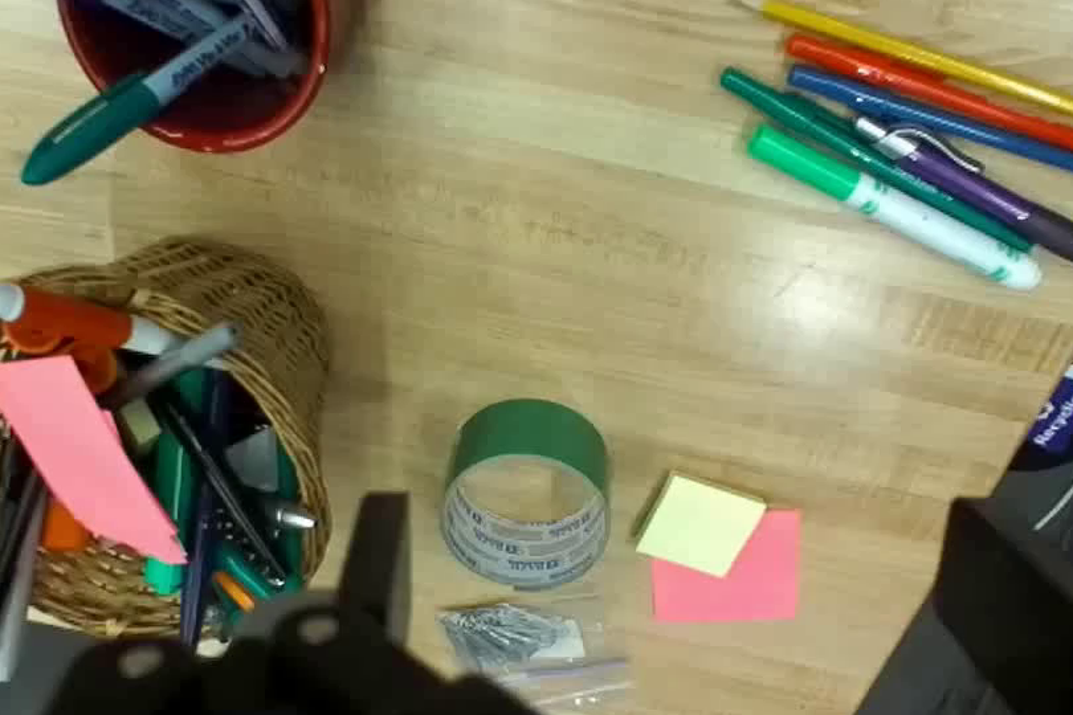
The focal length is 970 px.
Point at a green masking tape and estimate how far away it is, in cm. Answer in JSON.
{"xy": [531, 432], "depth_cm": 46.0}
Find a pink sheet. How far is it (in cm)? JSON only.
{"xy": [763, 583], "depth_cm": 52.6}
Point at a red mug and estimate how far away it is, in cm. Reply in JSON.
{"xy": [219, 133], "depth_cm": 34.4}
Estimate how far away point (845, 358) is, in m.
0.45
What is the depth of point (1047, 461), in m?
1.01
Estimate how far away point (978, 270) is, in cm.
41.4
